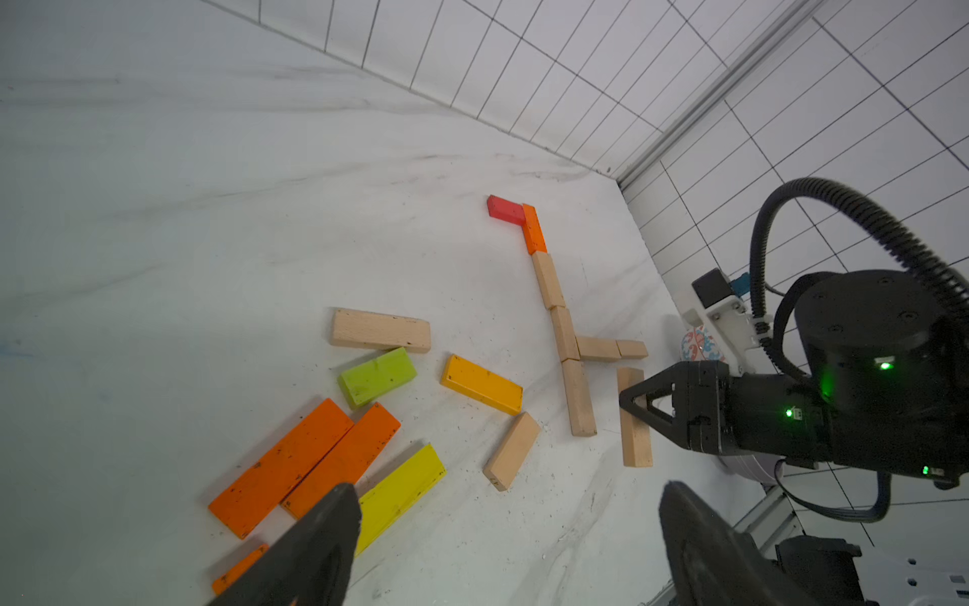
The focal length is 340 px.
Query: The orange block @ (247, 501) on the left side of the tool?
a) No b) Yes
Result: b
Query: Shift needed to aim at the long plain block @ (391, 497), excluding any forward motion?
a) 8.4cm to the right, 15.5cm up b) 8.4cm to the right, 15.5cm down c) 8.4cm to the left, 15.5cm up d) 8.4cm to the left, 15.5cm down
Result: d
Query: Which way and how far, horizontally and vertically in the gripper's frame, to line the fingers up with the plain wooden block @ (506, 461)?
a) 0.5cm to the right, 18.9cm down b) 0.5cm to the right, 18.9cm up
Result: a
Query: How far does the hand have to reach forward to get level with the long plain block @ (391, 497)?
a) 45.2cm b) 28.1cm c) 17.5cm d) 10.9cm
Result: d
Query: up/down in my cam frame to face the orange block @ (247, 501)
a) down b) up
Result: a
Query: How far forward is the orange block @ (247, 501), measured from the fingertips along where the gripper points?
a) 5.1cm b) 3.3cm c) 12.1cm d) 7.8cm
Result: d
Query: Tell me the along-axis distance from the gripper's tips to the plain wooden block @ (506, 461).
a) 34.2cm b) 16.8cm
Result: b
